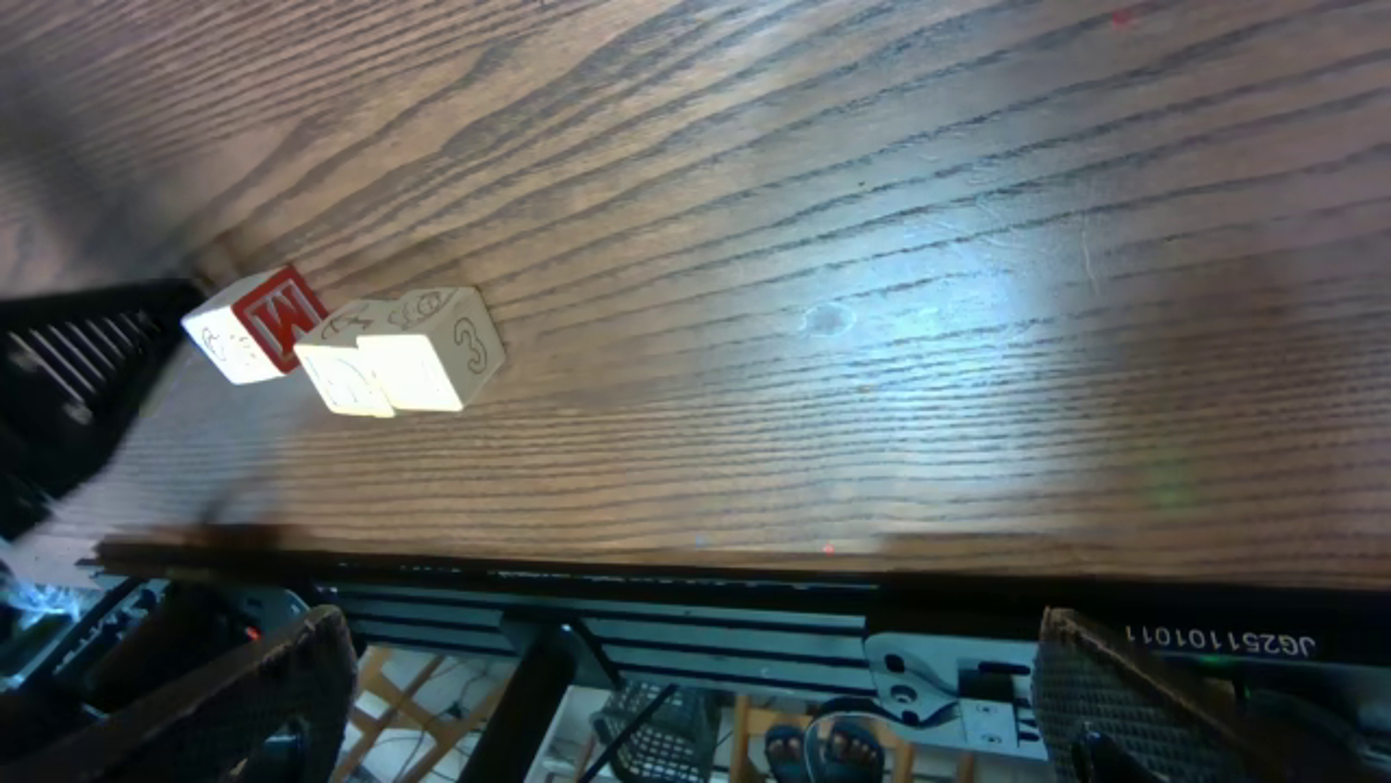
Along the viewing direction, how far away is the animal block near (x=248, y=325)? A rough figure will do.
24 centimetres
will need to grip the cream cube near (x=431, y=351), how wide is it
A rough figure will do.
4 centimetres
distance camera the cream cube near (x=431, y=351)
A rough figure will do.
22 centimetres
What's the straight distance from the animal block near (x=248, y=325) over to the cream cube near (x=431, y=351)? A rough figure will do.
8 centimetres
